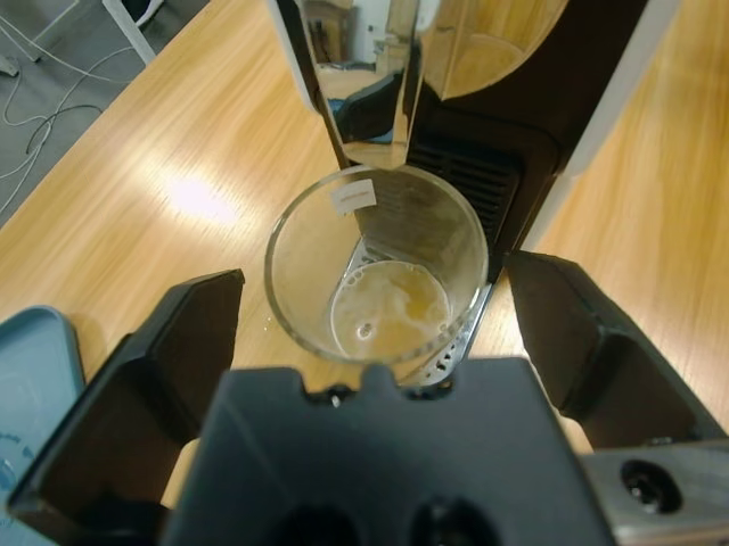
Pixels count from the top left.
**Question:** From where this photo was taken, how far away is the spot at pixel 299,145 in m?
**Answer:** approx. 0.278 m

**Question:** Please report the distance between the lens and the spot at pixel 688,133. Give it in m.
**Answer:** approx. 0.232 m

**Question:** How far is the spot at pixel 535,321 from where the picture was taken in m?
**Answer:** approx. 0.099 m

**Question:** The spot at pixel 272,133 — depth in m?
**Answer:** approx. 0.287 m

